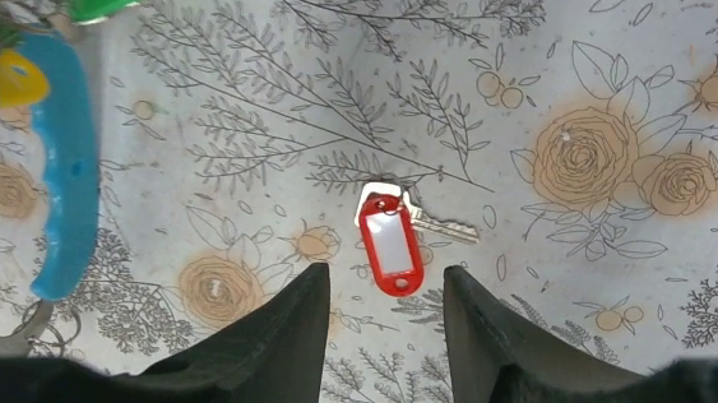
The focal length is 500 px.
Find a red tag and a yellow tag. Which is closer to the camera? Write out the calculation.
Red tag: pixel (390, 244), depth ≈ 21.5 cm
Yellow tag: pixel (12, 79), depth ≈ 14.4 cm
Depths: 14.4 < 21.5
Answer: yellow tag
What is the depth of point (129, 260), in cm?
23.1
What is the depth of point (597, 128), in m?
0.193
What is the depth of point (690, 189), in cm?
19.8
